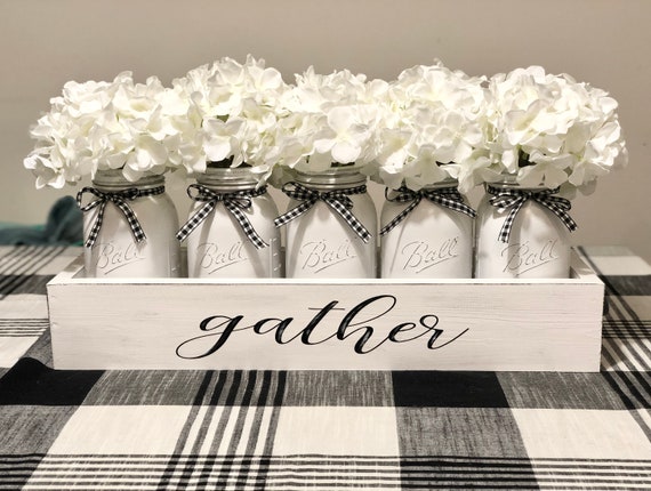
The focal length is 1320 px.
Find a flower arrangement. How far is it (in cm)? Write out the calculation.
Location: (335, 125)
Opposite edges: (38, 125), (618, 129)
Apparent size = sqrt((618 - 38)^2 + (129 - 125)^2) = 580 px
True size ≈ 50.3 cm
Depth = focal length * true size / apparent size = 1320 * 50.3 / 580 = 114.5 cm
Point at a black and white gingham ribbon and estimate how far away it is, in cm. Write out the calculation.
Location: (330, 200)
Opposite edges: (282, 191), (369, 232)
Apparent size = sqrt((369 - 282)^2 + (232 - 191)^2) = 96 px
True size ≈ 8.4 cm
Depth = focal length * true size / apparent size = 1320 * 8.4 / 96 = 115.5 cm
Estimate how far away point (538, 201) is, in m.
1.147
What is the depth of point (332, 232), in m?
1.152
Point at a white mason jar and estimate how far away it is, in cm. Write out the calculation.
Location: (227, 230)
Opposite edges: (225, 168), (239, 276)
Apparent size = sqrt((239 - 225)^2 + (276 - 168)^2) = 109 px
True size ≈ 9.7 cm
Depth = focal length * true size / apparent size = 1320 * 9.7 / 109 = 117.5 cm
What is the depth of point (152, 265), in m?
1.181
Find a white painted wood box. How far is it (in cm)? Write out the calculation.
Location: (326, 322)
Opposite edges: (51, 322), (600, 322)
Apparent size = 600 - 51 = 549 px
True size ≈ 47.8 cm
Depth = focal length * true size / apparent size = 1320 * 47.8 / 549 = 114.9 cm
